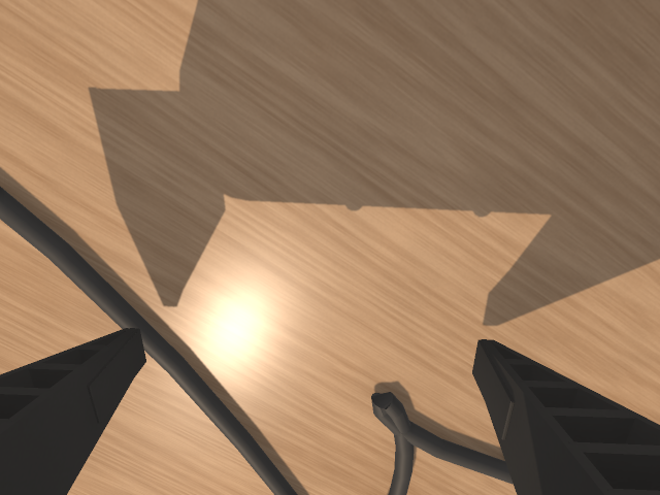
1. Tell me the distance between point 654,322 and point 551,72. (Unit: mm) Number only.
84
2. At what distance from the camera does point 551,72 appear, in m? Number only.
0.092
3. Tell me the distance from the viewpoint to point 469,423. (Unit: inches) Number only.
5.5
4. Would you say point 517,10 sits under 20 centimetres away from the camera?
yep
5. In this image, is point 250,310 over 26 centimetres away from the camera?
nope
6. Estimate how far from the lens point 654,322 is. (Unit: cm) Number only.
11.8
